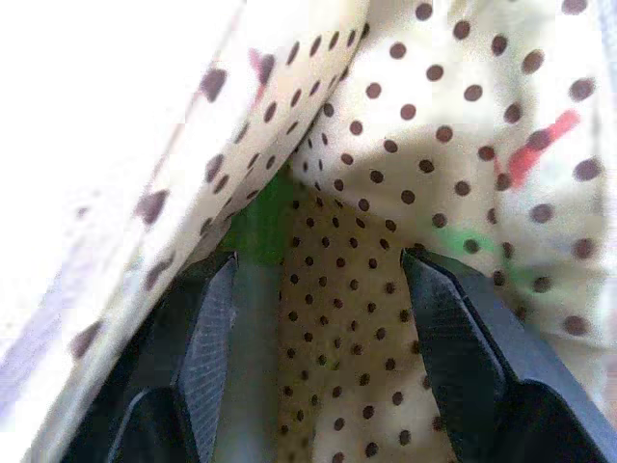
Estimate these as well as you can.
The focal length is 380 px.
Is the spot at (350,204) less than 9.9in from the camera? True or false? true
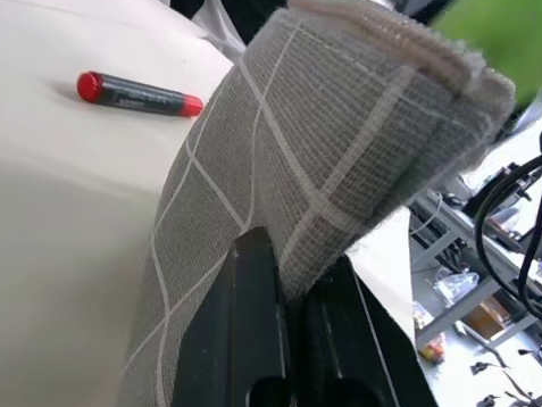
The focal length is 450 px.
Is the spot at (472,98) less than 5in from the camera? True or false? true
